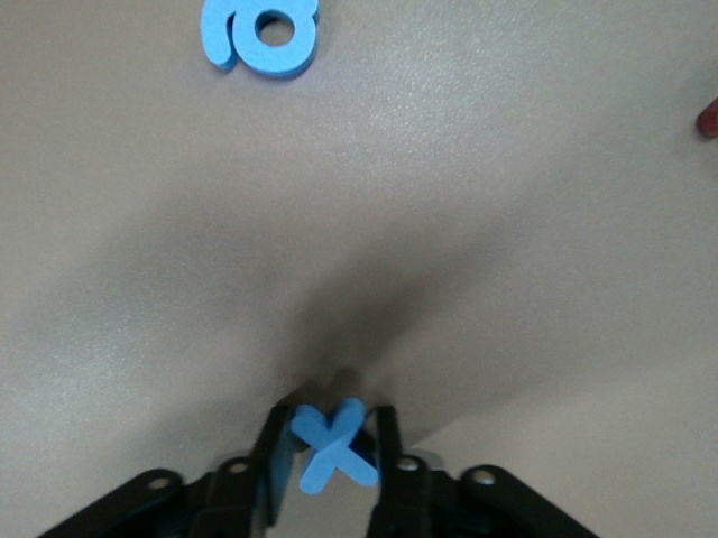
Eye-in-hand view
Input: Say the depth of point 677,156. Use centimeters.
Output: Looks like 13.2 centimeters.
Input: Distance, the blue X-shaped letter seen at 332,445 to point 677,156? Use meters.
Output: roughly 0.141 meters
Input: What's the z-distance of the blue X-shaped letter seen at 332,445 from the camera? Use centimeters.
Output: Roughly 14.2 centimeters.
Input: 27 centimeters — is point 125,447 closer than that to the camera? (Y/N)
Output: Y
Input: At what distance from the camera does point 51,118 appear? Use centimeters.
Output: The depth is 13.1 centimeters.
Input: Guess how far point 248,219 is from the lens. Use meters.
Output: About 0.137 meters from the camera.
